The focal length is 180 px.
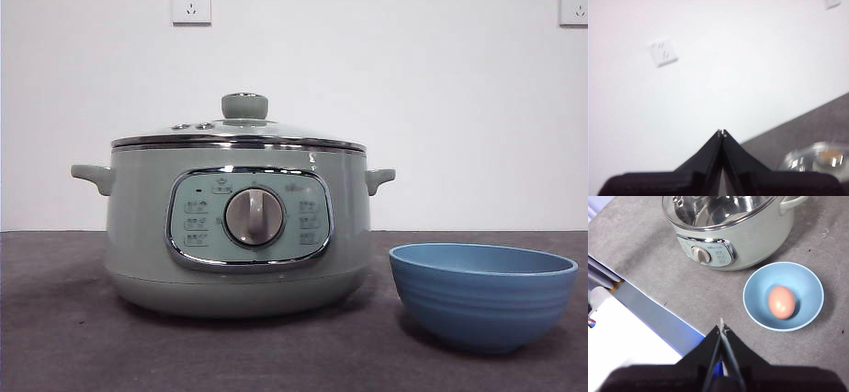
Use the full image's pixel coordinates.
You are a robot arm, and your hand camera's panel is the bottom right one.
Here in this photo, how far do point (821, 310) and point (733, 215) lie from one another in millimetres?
301

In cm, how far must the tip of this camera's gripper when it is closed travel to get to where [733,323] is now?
22.1

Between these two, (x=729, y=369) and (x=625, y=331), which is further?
(x=625, y=331)

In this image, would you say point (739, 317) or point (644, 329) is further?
point (644, 329)

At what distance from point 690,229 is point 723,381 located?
285 mm

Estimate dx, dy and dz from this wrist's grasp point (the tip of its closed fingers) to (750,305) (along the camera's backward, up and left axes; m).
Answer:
(-0.178, 0.005, -0.049)

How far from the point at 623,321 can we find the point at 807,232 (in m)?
0.460

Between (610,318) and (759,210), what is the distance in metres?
0.417

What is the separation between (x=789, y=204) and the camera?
28.6cm

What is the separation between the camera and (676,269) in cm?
45.8

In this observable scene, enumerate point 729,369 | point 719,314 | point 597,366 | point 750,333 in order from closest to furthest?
point 729,369 < point 750,333 < point 719,314 < point 597,366

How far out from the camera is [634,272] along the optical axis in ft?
1.633

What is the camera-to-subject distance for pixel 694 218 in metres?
0.401

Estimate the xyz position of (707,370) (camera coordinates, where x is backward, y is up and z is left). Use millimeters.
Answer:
(-75, -31, 6)

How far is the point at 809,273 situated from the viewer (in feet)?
0.956

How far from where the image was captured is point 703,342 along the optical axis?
0.329 ft

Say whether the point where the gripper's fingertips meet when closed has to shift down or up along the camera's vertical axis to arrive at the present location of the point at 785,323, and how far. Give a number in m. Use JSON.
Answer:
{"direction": "down", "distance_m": 0.023}

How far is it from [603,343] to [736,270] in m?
0.346

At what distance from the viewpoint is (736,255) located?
12.93 inches

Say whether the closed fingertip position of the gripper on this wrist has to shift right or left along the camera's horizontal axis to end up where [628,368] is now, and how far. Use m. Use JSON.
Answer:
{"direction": "left", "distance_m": 0.028}

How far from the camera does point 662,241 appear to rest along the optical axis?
1.708 ft

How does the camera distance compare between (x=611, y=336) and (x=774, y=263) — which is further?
(x=611, y=336)

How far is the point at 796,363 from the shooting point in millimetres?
290

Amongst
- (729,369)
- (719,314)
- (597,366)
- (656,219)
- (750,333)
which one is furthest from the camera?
(656,219)

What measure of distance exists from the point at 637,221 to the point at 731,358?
0.642 m

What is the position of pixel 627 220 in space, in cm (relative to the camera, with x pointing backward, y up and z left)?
(-62.5, 24.8, 32.0)

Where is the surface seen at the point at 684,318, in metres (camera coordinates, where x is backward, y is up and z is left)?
(-0.388, -0.053, 0.079)
